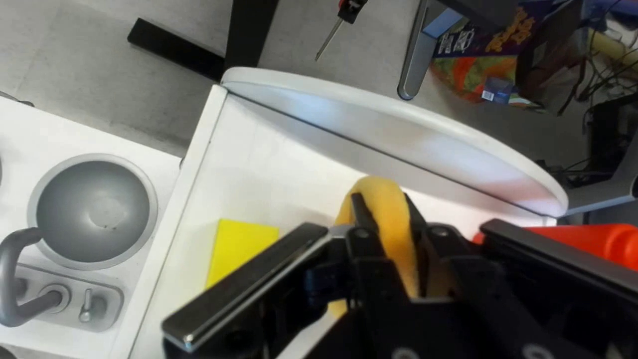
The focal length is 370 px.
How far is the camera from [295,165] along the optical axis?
223 mm

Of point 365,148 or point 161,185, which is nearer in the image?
point 365,148

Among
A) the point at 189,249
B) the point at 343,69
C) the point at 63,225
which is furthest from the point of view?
the point at 343,69

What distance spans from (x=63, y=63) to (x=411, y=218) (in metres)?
1.129

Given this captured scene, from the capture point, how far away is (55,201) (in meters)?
0.513

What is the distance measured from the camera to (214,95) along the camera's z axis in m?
0.211

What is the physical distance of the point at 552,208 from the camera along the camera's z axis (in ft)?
0.778

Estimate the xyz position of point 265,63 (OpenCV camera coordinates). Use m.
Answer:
(-0.162, -0.359, 1.132)

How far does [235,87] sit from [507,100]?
105.0 centimetres

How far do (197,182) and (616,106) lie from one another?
1821 mm

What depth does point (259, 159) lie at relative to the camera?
21.7 cm

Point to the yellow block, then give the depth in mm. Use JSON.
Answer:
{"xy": [239, 245], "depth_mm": 205}

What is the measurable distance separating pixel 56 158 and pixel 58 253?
135 millimetres

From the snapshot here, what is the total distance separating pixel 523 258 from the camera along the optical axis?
11.2cm

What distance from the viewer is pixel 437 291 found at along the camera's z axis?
0.105 meters

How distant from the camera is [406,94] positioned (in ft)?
4.019

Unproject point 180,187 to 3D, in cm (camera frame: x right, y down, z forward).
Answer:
(-7.5, 0.4, 20.0)

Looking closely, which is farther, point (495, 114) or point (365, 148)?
point (495, 114)
